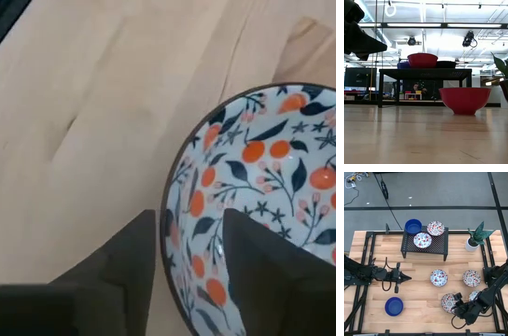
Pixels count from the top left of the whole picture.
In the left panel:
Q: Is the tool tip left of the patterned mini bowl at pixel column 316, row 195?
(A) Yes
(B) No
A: (A)
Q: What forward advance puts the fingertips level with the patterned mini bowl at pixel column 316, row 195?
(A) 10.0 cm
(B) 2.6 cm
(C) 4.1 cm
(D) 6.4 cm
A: (C)
